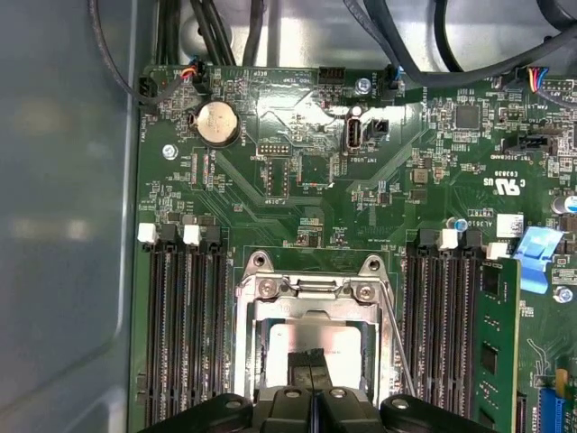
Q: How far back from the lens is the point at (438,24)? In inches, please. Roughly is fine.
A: Looks like 7 inches.
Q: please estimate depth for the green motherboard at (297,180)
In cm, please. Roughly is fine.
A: The green motherboard at (297,180) sits about 18 centimetres away.
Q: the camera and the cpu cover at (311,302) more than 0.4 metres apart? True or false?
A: false
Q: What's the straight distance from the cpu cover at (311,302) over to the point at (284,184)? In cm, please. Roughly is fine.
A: That's roughly 6 centimetres.
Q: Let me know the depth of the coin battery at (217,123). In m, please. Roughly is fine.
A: The depth is 0.17 metres.
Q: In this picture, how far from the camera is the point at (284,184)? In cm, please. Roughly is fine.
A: The camera is 18 centimetres from the point at (284,184).
